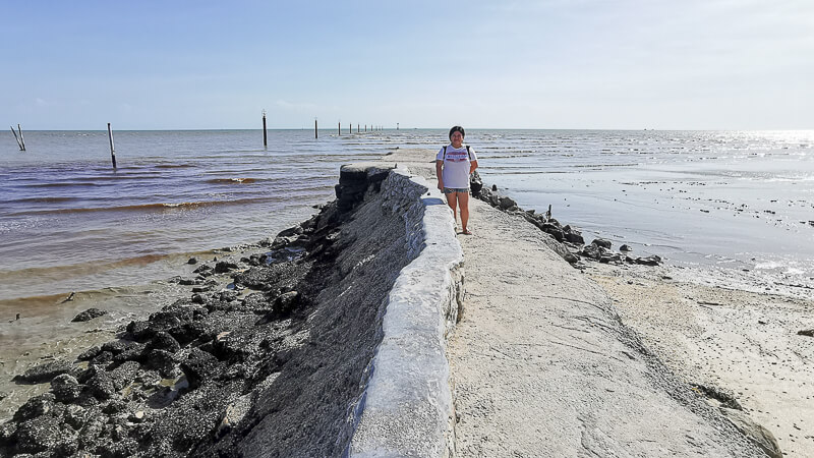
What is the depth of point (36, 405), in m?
4.320
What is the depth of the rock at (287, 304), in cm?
588.3
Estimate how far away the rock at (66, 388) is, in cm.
466.0
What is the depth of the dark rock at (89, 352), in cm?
555.9
